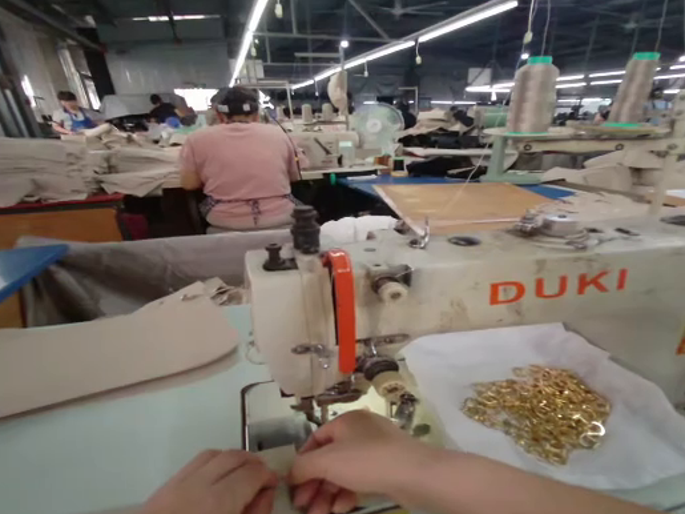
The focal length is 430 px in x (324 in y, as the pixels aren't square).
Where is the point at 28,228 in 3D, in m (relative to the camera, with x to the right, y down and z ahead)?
(-1.113, -0.137, 1.604)

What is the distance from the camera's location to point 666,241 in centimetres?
29.3

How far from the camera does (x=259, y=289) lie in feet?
0.829

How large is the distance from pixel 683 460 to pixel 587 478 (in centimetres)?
7.2

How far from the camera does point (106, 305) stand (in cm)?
110.8

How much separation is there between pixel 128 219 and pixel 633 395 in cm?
169.2

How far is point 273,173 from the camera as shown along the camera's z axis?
1600 millimetres

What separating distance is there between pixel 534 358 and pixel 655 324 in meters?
0.150

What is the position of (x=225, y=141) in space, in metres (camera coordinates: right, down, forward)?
(-0.412, -0.550, 1.558)

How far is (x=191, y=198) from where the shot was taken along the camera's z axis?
206.7 cm

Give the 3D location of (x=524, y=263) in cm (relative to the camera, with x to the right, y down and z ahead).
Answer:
(11.9, 0.6, 27.2)

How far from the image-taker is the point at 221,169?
5.150 feet

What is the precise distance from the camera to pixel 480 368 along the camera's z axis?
445mm

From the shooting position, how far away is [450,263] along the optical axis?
0.866 feet

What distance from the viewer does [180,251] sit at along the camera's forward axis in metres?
1.042

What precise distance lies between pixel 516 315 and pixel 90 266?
1.028 metres
